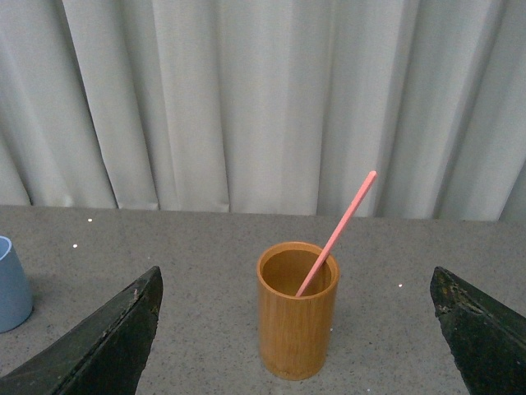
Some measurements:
Operator: After swapping the positions of the pink chopstick @ (371, 177) and the blue cup @ (15, 291) in an editor, which side of the pink chopstick @ (371, 177) is the blue cup @ (15, 291) on, right or left?
1) right
2) left
Robot: 1
Operator: If you spun the picture half a turn, which of the blue cup @ (15, 291) or the pink chopstick @ (371, 177) would sit higher in the frame?
1) the blue cup
2) the pink chopstick
Robot: 1
Operator: Trimming a strip off just one side edge, which side, right or left, would you crop to cut out the blue cup @ (15, 291) but keep the pink chopstick @ (371, 177)?
1) right
2) left
Robot: 2
Operator: Treated as a south-up map, would the pink chopstick @ (371, 177) lie to the south of the blue cup @ (15, 291)?
1) yes
2) no
Robot: 1
